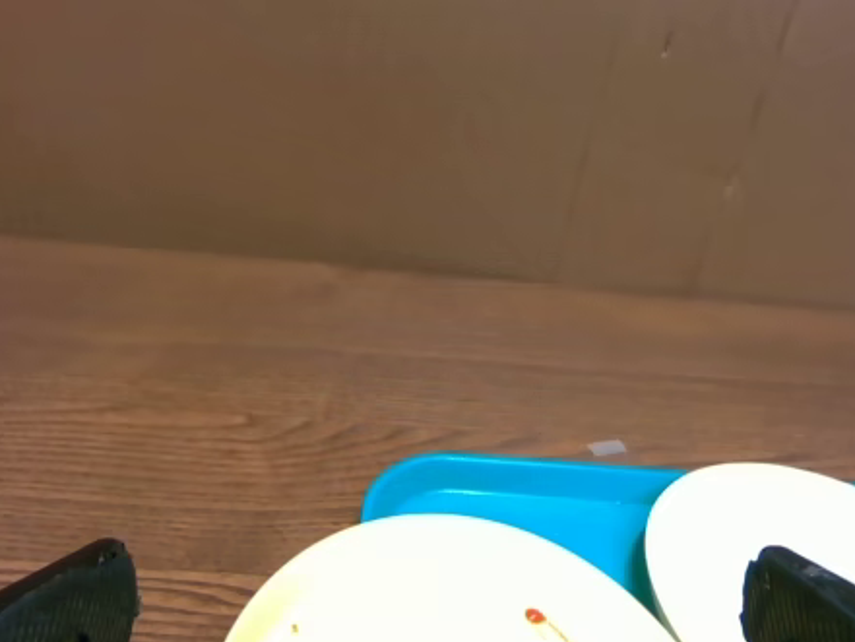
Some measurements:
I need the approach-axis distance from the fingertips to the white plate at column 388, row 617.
11.9 cm

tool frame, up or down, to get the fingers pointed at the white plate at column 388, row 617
down

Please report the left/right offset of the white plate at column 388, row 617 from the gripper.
left by 2.2 cm

